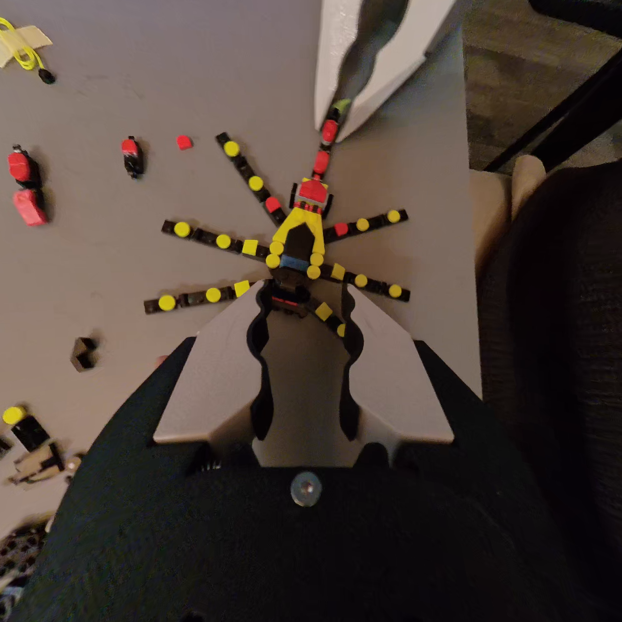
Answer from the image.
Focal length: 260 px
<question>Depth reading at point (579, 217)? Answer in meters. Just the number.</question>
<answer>0.188</answer>
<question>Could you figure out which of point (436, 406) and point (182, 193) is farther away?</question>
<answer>point (182, 193)</answer>
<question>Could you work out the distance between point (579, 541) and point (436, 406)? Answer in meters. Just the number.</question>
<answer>0.199</answer>
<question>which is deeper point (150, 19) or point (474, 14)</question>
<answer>point (474, 14)</answer>
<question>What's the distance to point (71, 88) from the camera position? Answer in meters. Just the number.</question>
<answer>0.164</answer>
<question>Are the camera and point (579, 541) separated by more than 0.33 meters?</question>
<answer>no</answer>
